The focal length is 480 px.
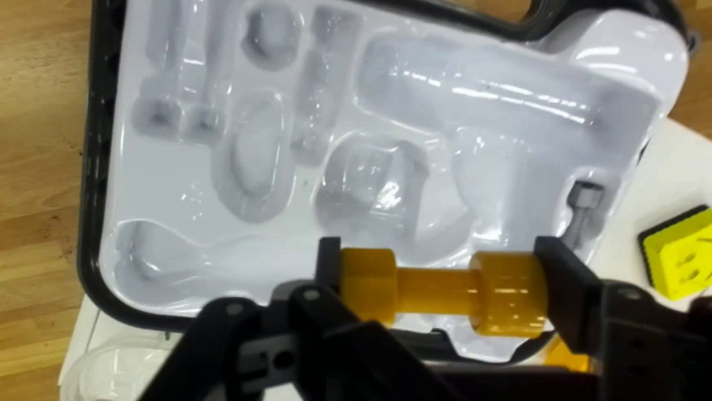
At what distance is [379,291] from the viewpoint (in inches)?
5.98

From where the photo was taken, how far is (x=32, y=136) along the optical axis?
35.7 centimetres

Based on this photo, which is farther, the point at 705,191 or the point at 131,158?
the point at 705,191

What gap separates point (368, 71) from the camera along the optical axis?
229 millimetres

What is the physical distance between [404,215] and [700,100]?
33.9 cm

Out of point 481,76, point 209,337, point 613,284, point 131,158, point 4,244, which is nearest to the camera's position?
point 209,337

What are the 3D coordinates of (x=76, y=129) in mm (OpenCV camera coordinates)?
(-212, -54, 360)

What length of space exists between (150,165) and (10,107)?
207mm

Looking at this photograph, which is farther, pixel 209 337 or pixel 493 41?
pixel 493 41

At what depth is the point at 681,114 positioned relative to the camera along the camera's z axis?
1.451 ft

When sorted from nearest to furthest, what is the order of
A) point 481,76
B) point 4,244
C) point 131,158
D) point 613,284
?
point 613,284 < point 131,158 < point 481,76 < point 4,244

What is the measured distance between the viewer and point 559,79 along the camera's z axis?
0.799 feet

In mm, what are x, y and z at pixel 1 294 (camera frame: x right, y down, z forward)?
(-298, 79, 398)

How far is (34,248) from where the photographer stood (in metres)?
0.388

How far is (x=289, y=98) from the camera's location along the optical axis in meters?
0.224

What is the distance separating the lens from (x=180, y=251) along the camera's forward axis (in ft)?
0.823

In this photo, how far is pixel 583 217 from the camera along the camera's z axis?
268 millimetres

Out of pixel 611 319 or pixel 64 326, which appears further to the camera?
pixel 64 326

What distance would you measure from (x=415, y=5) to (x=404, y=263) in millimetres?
131

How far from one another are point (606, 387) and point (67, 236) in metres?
0.415

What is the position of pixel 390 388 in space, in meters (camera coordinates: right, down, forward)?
(0.006, 0.033, 0.082)

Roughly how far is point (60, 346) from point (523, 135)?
0.426 meters

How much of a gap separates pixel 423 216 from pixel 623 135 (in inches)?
4.60
